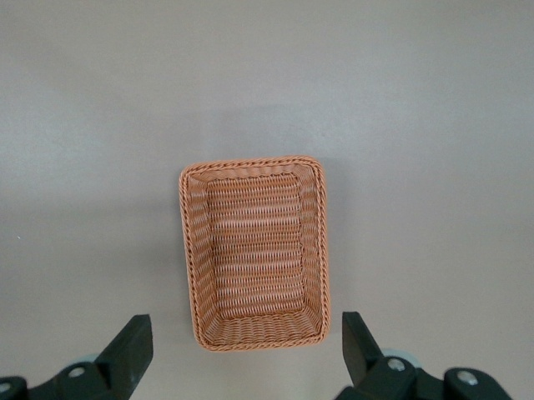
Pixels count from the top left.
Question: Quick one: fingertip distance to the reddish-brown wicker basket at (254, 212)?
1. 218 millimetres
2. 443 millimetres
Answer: 2

